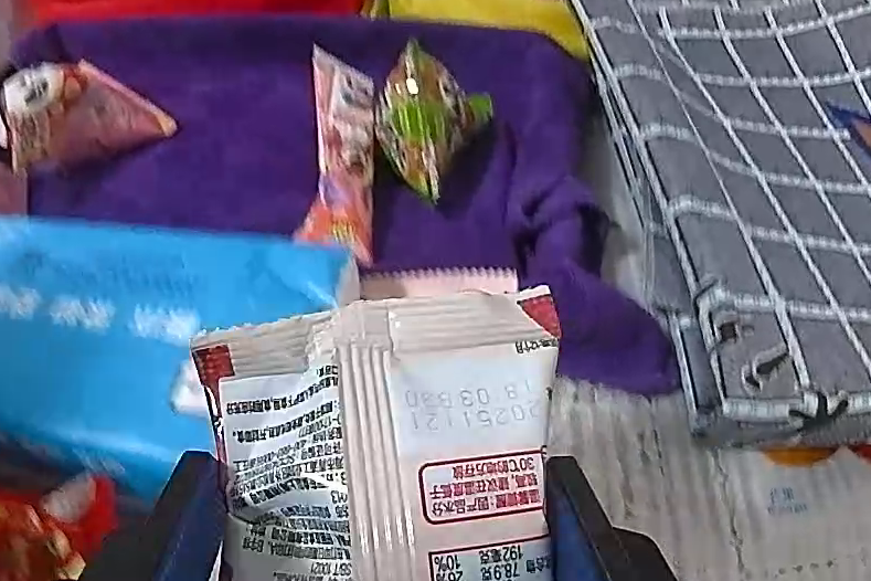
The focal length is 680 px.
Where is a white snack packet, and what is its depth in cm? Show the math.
Location: (380, 433)
Endpoints: (227, 508), (543, 493)
Apparent size = √((543 - 227)² + (508 - 493)²) = 316 px
Actual size ≈ 5.2 cm
Depth = focal length × actual size / apparent size = 680 × 5.2 / 316 = 11.2 cm
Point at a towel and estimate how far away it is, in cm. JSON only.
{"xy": [852, 274], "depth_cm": 24.5}
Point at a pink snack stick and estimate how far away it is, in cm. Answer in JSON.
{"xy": [338, 219], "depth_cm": 27.8}
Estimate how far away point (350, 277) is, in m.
0.209
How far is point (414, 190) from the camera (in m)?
0.308
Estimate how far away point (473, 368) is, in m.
0.111
